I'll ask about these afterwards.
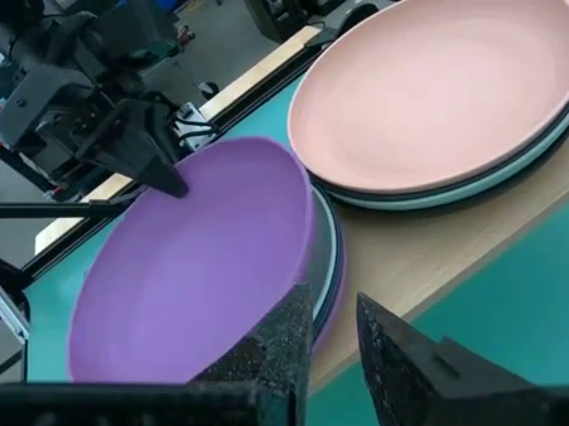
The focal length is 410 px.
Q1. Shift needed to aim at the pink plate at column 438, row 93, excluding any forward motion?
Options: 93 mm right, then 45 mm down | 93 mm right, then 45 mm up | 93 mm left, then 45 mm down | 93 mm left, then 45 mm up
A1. 93 mm right, then 45 mm up

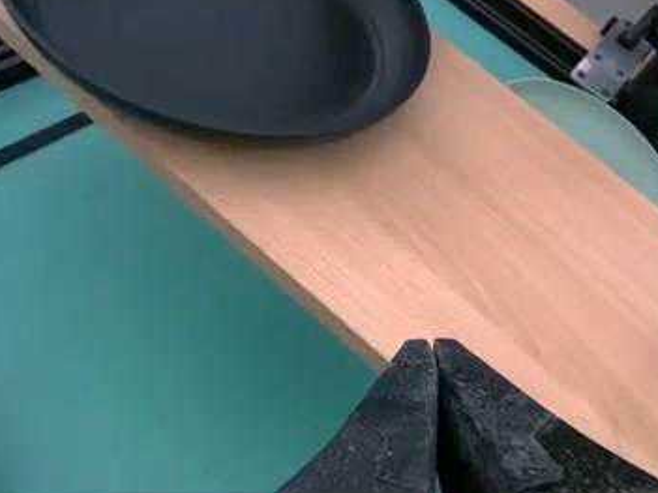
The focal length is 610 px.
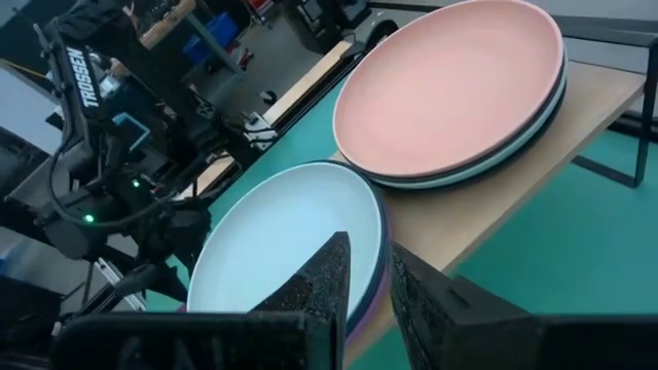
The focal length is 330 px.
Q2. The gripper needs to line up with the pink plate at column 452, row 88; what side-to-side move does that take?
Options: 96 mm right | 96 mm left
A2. 96 mm right

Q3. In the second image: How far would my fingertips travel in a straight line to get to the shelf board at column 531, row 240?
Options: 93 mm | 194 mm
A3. 194 mm

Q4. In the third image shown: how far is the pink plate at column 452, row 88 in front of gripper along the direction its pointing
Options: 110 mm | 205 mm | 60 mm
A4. 205 mm

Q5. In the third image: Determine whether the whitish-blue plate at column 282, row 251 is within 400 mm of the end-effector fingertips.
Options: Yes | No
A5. Yes

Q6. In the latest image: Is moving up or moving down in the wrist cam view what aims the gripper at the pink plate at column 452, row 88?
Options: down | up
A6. up

